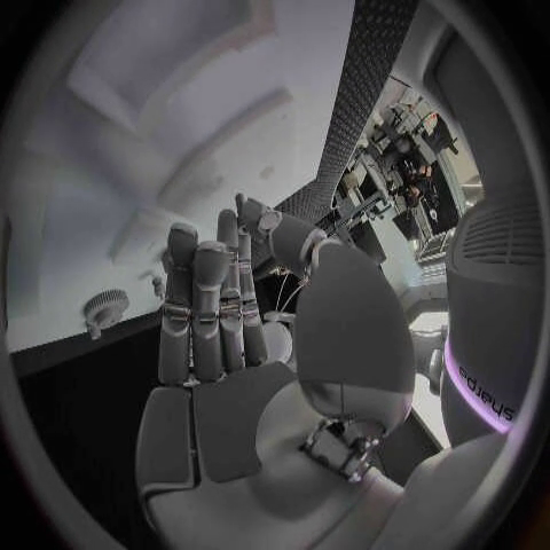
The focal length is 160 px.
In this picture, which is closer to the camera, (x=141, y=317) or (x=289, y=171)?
(x=289, y=171)

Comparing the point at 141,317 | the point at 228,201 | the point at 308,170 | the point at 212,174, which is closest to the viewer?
the point at 212,174

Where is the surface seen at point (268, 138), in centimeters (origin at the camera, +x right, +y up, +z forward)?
(-0.2, 8.6, 10.3)

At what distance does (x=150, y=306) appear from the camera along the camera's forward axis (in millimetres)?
239

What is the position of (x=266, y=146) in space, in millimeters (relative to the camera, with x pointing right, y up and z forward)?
(-4, 84, 110)

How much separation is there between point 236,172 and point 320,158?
0.433 feet

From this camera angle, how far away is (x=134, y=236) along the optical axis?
9.6 centimetres

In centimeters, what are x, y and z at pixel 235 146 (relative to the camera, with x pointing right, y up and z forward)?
(-2.5, 7.1, 9.1)

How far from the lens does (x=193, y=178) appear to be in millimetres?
92

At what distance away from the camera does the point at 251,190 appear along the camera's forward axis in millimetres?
155

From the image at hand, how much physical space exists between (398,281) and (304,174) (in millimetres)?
3348

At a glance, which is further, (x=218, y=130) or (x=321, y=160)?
(x=321, y=160)

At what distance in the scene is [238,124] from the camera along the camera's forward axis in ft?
0.263

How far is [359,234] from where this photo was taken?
1114 millimetres

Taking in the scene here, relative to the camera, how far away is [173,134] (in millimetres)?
62

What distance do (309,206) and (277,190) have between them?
194 millimetres

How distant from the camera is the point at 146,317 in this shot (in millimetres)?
271

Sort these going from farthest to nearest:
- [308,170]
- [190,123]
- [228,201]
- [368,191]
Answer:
[368,191]
[308,170]
[228,201]
[190,123]

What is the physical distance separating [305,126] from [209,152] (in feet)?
0.296

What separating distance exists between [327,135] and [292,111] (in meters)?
0.080

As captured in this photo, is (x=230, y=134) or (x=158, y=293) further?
(x=158, y=293)

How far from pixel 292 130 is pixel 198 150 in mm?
80

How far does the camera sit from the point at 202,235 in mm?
169
